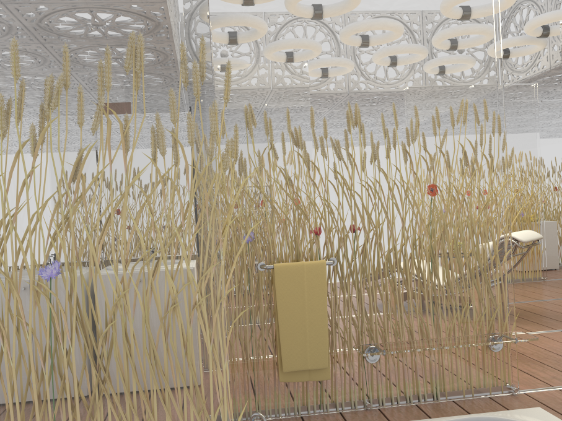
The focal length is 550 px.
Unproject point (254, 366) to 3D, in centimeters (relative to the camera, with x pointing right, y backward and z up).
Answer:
(-15, -298, -85)

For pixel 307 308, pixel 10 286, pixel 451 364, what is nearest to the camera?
pixel 10 286

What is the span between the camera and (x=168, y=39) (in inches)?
66.7

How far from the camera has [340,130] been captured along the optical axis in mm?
3048

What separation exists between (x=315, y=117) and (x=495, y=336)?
1.55 metres

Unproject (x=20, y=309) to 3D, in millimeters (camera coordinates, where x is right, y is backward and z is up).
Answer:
(-780, -1632, -297)

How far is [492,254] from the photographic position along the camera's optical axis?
3.17m

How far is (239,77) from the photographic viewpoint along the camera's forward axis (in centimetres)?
297

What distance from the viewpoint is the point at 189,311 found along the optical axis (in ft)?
5.58

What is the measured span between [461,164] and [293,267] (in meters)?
1.14

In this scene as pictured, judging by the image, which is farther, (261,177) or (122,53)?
(261,177)

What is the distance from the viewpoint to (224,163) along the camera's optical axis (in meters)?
1.76

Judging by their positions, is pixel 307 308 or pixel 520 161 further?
pixel 520 161

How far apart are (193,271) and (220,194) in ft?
4.22

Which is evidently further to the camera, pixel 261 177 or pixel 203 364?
pixel 261 177

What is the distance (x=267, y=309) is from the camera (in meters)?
2.99

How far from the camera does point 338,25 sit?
3047 millimetres

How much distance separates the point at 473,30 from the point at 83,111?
2378 mm

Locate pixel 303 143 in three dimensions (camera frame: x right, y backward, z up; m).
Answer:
(0.13, -3.02, 0.37)

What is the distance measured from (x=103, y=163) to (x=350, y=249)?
5.61 ft

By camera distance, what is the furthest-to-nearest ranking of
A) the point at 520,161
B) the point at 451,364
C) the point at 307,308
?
the point at 520,161
the point at 451,364
the point at 307,308

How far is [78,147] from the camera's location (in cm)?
165

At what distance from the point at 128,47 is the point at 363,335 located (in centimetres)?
205
